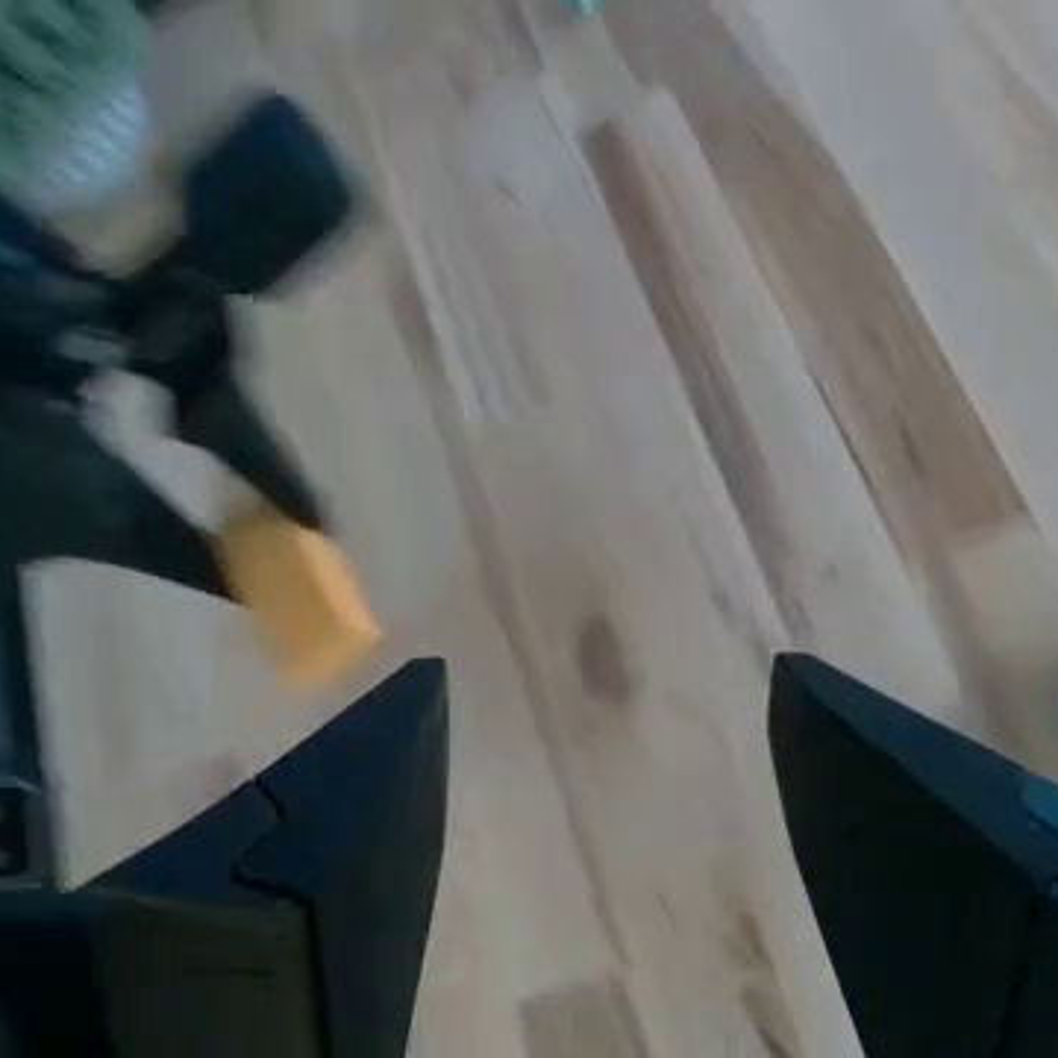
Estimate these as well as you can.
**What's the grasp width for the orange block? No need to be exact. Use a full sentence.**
The orange block has a width of 32 millimetres.

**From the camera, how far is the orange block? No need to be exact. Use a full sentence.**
The distance between the camera and the orange block comes out to 283 millimetres.

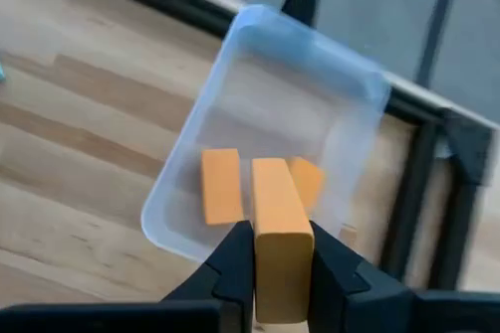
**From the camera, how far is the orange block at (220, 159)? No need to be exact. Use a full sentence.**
The distance between the camera and the orange block at (220, 159) comes out to 267 millimetres.

